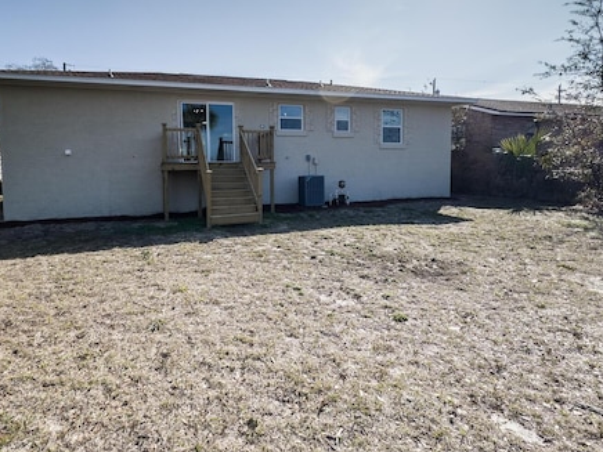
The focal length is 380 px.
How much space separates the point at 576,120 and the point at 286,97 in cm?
826

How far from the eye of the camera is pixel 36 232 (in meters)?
7.24

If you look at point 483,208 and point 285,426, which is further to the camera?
point 483,208

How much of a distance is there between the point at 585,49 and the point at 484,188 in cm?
535

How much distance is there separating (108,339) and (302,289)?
7.22 feet

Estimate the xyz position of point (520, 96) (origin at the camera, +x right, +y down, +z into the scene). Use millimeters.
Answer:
(6390, -3884, 12098)

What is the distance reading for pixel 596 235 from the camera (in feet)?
26.8

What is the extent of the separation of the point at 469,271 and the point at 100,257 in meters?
5.38

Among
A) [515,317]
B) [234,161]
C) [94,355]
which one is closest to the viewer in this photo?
[94,355]

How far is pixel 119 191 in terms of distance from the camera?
899cm

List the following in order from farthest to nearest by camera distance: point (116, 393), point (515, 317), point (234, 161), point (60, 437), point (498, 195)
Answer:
point (498, 195)
point (234, 161)
point (515, 317)
point (116, 393)
point (60, 437)

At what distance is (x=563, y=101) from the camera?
12.1m

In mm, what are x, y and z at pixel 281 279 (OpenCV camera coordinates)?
(-286, 680, 4820)

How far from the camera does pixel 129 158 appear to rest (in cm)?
900

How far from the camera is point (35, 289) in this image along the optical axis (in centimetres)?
410

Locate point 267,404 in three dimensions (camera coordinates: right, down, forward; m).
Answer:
(-0.23, 1.10, 2.36)

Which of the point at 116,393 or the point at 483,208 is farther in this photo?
the point at 483,208

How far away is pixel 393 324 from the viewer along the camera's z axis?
3.69 metres

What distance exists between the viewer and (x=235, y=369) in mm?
2718

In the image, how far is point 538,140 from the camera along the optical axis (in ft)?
44.6

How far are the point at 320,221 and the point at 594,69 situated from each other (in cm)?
889

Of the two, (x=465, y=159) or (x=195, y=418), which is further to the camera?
(x=465, y=159)

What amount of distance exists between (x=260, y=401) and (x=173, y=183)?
325 inches
